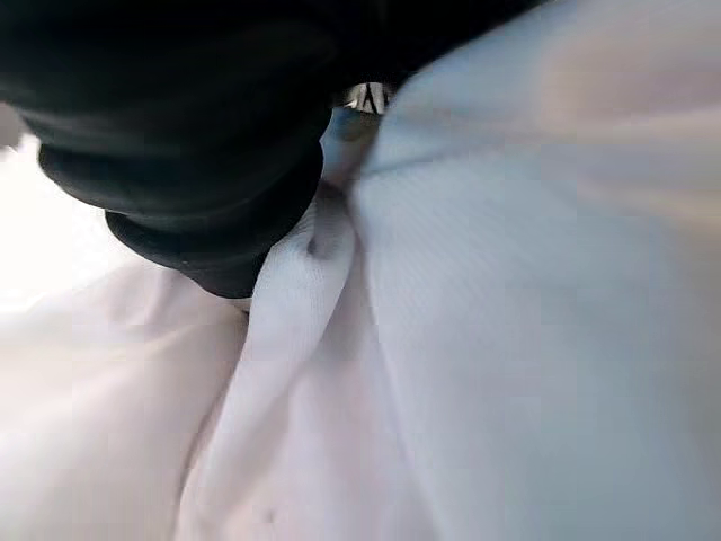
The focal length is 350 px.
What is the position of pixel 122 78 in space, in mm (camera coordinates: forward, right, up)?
(53, -33, 31)

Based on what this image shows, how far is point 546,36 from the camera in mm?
70

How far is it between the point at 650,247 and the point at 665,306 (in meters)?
0.013

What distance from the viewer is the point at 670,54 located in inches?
3.01

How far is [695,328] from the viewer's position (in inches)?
2.97

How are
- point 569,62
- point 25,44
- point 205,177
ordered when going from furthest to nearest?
point 569,62
point 205,177
point 25,44

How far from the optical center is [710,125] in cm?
7.5

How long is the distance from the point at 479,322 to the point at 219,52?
0.077 meters

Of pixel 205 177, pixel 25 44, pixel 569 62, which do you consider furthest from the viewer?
pixel 569 62

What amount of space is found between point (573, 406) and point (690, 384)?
0.023 metres

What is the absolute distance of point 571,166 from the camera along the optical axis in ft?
0.271

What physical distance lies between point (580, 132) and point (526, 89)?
0.019 m

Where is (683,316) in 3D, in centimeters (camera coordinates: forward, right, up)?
(7.7, 7.3, -0.6)

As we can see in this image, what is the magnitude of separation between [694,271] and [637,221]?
1.5 cm

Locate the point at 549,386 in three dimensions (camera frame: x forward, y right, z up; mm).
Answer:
(85, 48, -23)

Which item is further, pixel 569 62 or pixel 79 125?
pixel 569 62

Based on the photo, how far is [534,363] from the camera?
8.6 cm

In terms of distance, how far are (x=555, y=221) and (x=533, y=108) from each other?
0.026 meters

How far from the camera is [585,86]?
0.082 meters

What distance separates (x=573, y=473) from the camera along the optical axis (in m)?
0.081

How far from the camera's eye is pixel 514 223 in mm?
84

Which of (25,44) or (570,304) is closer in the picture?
(25,44)

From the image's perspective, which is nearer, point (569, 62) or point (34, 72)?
point (34, 72)
